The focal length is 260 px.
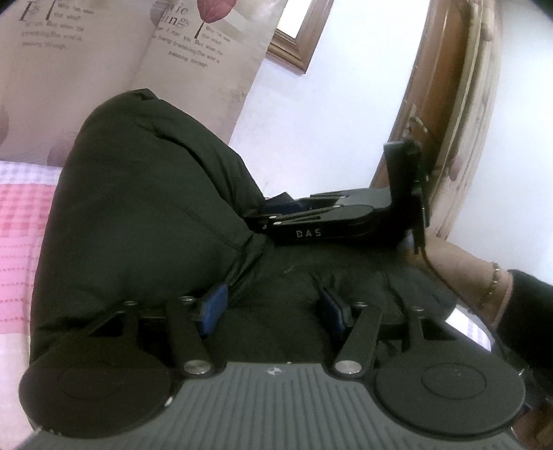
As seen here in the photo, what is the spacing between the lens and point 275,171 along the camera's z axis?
64.6 centimetres

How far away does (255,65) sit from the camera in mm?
448

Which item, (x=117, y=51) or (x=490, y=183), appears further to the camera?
(x=490, y=183)

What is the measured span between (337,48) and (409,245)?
581mm

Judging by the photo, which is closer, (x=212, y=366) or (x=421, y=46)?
(x=212, y=366)

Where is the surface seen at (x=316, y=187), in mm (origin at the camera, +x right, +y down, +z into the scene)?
(125, -127, 757)

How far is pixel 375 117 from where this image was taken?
0.746 m

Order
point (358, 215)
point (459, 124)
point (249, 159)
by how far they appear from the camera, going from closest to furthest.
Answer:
point (358, 215)
point (249, 159)
point (459, 124)

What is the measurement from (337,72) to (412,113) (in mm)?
457

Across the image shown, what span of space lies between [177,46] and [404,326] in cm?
46.2

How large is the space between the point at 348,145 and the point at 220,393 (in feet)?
2.591

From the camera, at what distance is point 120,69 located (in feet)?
1.008

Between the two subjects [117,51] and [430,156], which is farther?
[430,156]

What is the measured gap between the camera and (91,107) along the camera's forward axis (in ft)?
1.031

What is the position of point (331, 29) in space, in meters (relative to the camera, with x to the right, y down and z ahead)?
(0.146, -0.511, 0.501)

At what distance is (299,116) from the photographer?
597 millimetres

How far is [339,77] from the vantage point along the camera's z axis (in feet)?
1.955

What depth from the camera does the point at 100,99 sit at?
0.317m

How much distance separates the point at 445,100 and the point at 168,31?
124.2 cm

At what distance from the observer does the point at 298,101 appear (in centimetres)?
57.3

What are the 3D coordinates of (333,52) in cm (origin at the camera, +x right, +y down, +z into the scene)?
(15.3, -46.1, 54.3)

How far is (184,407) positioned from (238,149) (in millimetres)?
562

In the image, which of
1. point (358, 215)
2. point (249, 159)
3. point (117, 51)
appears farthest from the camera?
point (249, 159)
